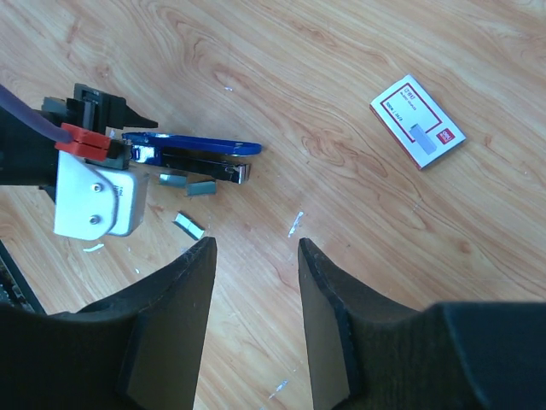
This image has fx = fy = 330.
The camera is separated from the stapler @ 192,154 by 33.6 centimetres.
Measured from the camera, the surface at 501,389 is 2.9 centimetres away.
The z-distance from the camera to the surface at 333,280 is 9.5 centimetres.
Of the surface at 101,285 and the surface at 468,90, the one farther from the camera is the surface at 101,285.
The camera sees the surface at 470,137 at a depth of 25.7 centimetres.
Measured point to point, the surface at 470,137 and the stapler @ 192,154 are 24.8 centimetres apart.
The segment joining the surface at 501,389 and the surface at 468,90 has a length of 28.8 centimetres.
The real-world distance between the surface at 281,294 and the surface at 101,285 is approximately 22.0 centimetres.
